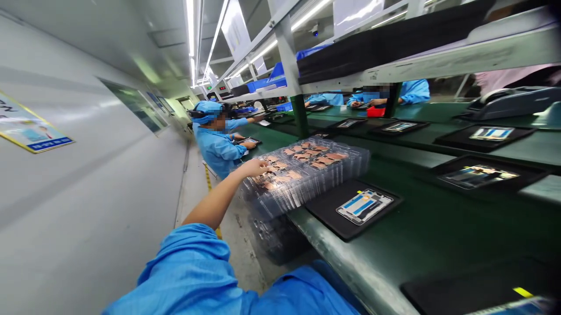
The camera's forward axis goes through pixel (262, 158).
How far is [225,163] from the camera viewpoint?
106.5 centimetres

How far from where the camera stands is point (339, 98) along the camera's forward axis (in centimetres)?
183.3

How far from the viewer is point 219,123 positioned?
91.5 centimetres

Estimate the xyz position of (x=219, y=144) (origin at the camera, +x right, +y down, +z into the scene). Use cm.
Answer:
(-28.2, -11.8, 90.9)

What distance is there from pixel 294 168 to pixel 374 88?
1.318m

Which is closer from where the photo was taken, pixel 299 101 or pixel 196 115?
pixel 299 101

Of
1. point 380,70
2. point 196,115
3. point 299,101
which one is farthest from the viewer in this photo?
point 196,115

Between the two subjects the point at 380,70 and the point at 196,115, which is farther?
the point at 196,115

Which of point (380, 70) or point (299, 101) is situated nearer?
point (380, 70)

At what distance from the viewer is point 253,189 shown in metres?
0.482

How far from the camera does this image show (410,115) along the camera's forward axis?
1.189 m

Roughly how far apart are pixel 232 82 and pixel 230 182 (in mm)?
4071

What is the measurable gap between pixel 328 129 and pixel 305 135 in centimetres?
44.9

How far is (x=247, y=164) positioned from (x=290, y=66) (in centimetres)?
53.6

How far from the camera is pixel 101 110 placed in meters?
1.458

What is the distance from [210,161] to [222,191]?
28.24 inches

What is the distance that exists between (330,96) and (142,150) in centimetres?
259.4

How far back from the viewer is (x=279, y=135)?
1376 millimetres

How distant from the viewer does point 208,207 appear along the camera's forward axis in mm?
344

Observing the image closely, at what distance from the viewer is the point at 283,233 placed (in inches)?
32.39

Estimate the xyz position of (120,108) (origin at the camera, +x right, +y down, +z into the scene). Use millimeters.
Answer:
(-1982, -932, 1934)

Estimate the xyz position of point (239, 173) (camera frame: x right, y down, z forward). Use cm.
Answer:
(-7.1, 5.9, 42.7)

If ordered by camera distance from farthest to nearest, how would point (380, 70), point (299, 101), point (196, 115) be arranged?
1. point (196, 115)
2. point (299, 101)
3. point (380, 70)
